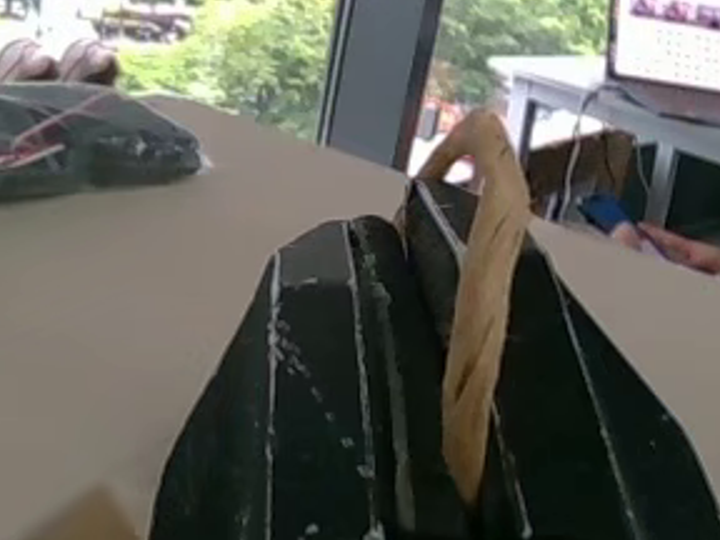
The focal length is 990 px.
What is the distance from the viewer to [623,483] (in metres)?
0.062

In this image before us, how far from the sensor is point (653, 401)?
0.068 metres

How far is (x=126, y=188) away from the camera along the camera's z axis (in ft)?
2.255

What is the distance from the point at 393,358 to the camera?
0.069 meters

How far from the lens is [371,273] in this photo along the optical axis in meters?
0.078

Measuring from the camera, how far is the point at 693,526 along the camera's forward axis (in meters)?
0.063

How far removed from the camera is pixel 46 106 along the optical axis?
66.0 cm

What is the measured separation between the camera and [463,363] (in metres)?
0.067

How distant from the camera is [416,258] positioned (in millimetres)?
82
